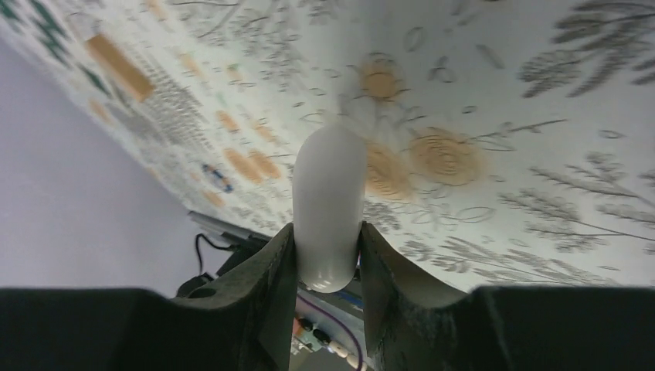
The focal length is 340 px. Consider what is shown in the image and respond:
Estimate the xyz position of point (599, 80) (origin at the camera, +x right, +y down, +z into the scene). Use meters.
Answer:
(0.062, -0.025, 0.076)

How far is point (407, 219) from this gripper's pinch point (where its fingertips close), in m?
0.050

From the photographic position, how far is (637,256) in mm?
106

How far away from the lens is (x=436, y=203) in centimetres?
15.1

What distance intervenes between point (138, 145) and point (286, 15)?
0.468m

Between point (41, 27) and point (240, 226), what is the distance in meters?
0.312

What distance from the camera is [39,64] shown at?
0.497 metres

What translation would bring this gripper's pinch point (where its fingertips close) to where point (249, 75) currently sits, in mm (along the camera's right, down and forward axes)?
(-40, -75, 16)

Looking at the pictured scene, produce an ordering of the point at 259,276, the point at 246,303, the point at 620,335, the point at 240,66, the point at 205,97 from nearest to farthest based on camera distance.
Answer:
1. the point at 620,335
2. the point at 246,303
3. the point at 259,276
4. the point at 240,66
5. the point at 205,97

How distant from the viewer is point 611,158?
0.289 feet

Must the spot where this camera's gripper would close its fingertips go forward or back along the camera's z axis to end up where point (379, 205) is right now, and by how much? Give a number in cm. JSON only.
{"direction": "forward", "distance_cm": 3.5}

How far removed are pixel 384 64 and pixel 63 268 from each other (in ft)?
2.582

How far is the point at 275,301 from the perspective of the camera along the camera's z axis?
73 millimetres

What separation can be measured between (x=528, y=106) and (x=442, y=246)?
0.100 m

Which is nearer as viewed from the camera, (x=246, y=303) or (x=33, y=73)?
(x=246, y=303)

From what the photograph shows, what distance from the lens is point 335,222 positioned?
0.115 metres

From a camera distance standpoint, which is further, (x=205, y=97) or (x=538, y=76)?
(x=205, y=97)

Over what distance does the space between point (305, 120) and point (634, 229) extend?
13.2cm

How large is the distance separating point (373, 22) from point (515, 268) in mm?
123

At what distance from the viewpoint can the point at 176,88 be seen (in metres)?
0.235

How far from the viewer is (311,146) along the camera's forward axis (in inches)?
4.41

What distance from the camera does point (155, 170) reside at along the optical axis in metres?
0.579

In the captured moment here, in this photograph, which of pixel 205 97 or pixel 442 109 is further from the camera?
pixel 205 97

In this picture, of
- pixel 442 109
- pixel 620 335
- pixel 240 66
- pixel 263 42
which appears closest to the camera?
pixel 620 335

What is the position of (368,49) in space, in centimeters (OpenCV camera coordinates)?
(1.2, -4.6, 11.0)

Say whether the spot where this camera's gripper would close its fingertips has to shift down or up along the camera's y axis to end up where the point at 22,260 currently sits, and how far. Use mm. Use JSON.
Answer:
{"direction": "down", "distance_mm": 114}

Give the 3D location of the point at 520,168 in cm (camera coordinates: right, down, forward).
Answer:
(6.2, -0.7, 10.8)
